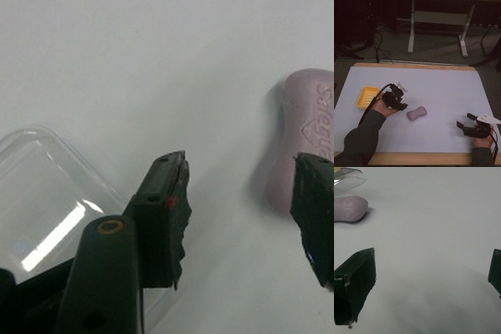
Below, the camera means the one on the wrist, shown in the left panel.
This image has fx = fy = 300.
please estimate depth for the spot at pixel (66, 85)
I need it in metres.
0.221m
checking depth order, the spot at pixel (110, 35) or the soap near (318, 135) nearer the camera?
the soap near (318, 135)
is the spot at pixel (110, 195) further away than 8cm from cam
yes
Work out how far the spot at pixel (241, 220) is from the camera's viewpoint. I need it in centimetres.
17.9cm
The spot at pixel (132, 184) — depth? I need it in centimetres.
19.5cm
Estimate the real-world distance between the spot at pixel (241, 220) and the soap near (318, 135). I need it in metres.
0.067m
